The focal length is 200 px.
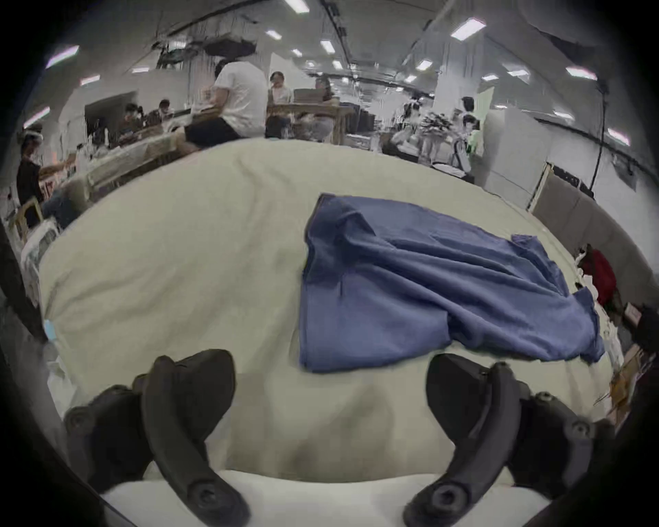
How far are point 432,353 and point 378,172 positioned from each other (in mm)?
543

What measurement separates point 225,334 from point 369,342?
0.358ft

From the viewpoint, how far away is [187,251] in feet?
0.612

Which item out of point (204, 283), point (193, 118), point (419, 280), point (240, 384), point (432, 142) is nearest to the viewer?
point (240, 384)

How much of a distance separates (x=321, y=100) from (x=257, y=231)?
6.888ft

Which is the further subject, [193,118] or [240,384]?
[193,118]

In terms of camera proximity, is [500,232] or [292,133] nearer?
[500,232]

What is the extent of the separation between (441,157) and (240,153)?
3.652m

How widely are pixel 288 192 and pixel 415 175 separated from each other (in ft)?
1.725

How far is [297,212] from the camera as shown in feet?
0.900

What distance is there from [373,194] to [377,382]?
1.130 feet

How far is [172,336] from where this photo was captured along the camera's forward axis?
0.114m

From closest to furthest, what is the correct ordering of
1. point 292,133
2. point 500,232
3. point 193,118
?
point 500,232, point 193,118, point 292,133

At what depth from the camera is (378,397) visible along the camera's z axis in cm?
11.1

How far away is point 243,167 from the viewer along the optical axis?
450mm

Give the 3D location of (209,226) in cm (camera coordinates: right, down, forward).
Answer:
(-16.1, -5.0, 22.6)

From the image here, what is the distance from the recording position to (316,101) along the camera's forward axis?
5.068ft

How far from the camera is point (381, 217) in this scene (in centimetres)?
27.2

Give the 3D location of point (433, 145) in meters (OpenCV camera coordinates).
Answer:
(1.912, -2.202, 2.861)

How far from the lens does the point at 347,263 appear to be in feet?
0.626

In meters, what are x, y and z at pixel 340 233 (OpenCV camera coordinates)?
(0.011, -0.030, 0.192)

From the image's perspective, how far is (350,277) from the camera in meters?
0.183

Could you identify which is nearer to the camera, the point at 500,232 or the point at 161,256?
the point at 161,256
